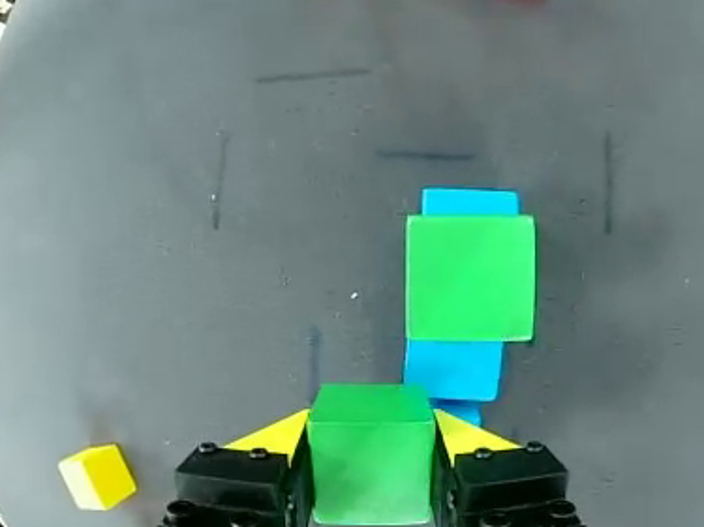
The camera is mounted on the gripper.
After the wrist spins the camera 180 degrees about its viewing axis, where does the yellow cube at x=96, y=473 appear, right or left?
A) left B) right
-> B) right
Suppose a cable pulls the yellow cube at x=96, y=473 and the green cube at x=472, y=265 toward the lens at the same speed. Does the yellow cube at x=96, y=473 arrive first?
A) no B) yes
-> A) no
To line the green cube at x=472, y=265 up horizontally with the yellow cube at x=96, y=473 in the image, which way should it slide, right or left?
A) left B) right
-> A) left
